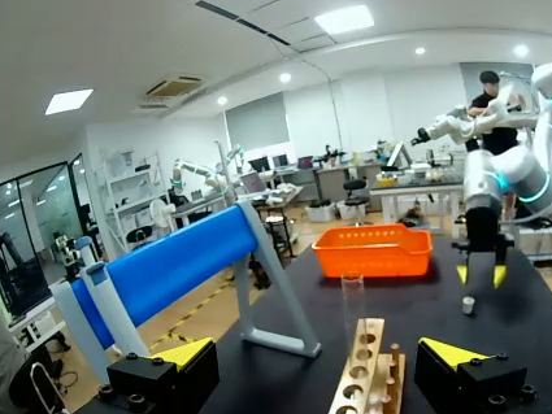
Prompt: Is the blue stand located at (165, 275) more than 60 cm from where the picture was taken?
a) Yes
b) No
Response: b

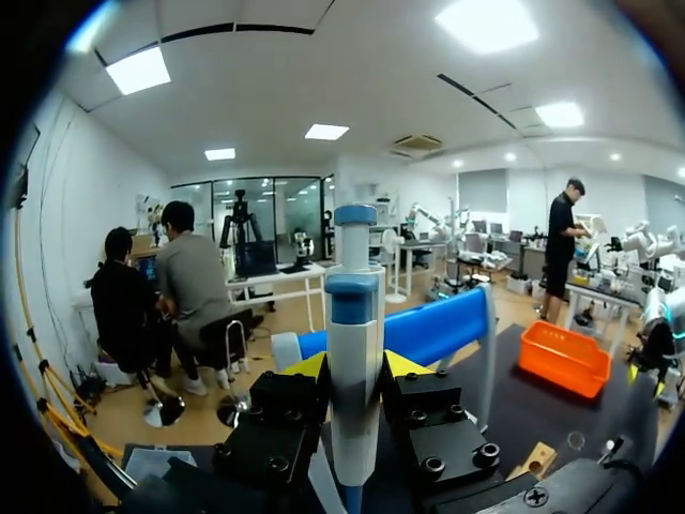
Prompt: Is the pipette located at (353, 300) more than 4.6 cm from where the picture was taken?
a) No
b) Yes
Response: b

